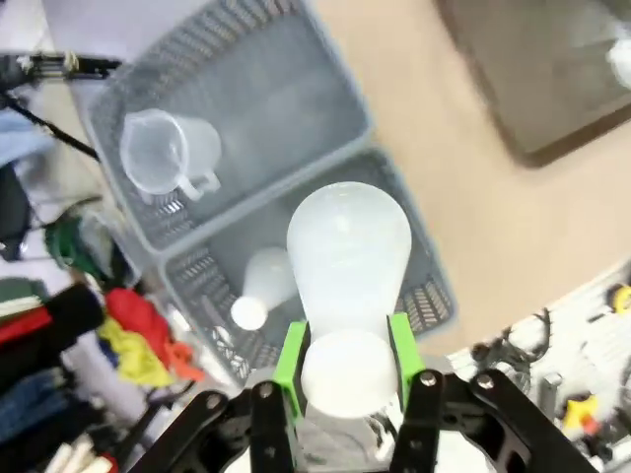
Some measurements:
What depth does the camera see the point at (286, 29) at?
[A] 43 centimeters
[B] 87 centimeters
[C] 21 centimeters
[A] 43 centimeters
Would the point at (132, 432) be farther from the viewpoint than the point at (228, 264)?
[A] No
[B] Yes
[B] Yes
the point at (202, 408) further than 8 centimeters from cam
[A] Yes
[B] No
[A] Yes
depth of the point at (353, 238)
[A] 34 centimeters
[B] 18 centimeters
[B] 18 centimeters
How far off is the point at (266, 409) from whoever took this picture?
[A] 16 centimeters
[B] 6 centimeters
[C] 27 centimeters
[D] 10 centimeters
[D] 10 centimeters
Please report the distance between the lens and the point at (467, 75).
[A] 80 centimeters
[B] 42 centimeters
[B] 42 centimeters
